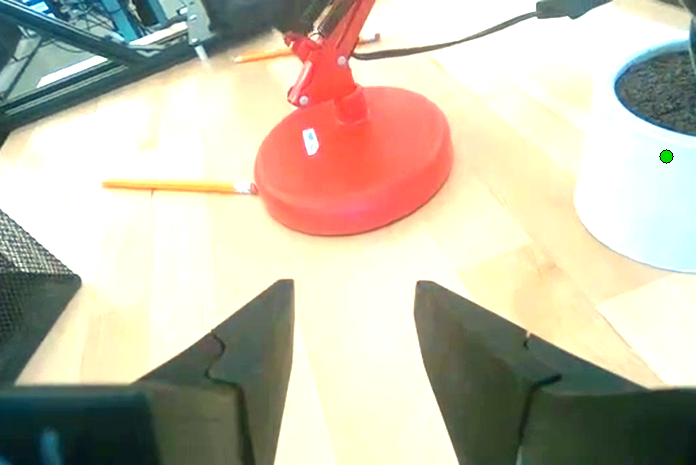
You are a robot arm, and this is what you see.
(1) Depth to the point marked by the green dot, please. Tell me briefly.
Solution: Around 16.9cm.
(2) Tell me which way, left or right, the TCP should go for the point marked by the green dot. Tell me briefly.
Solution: Easy: right.
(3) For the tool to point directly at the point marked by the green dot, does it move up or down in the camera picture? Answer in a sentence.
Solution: Go up.
